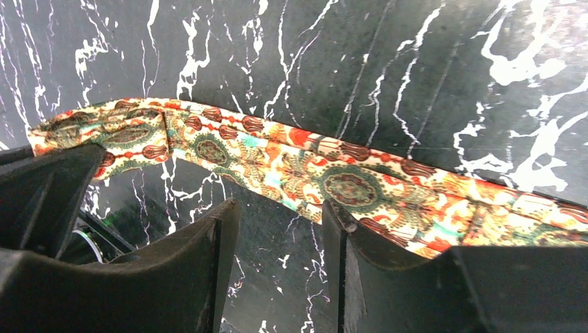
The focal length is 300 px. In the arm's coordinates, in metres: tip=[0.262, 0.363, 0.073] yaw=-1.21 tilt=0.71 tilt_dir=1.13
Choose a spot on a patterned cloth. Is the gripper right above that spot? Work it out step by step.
Patterned cloth: at (435, 209)
Going straight down, the gripper lands at: (319, 173)
Offset right in the image ≈ 0.069 m
Offset up in the image ≈ -0.008 m
Image right, in the arm's axes = (cos(yaw), sin(yaw)) = (cos(-1.21), sin(-1.21)) = (0.353, -0.936)
Image up, in the arm's axes = (-sin(yaw), cos(yaw)) = (0.936, 0.353)
Move = offset right · image right + offset up · image up = 0.069 · (0.353, -0.936) + (-0.008) · (0.936, 0.353) = (0.017, -0.067) m
Target = tip + move = (0.262, 0.363) + (0.017, -0.067) = (0.279, 0.296) m
Distance to move = √(0.017² + (-0.067)²) = 0.069 m
Lined up (within 0.02 m)? 0.069 ≥ 0.02, so no
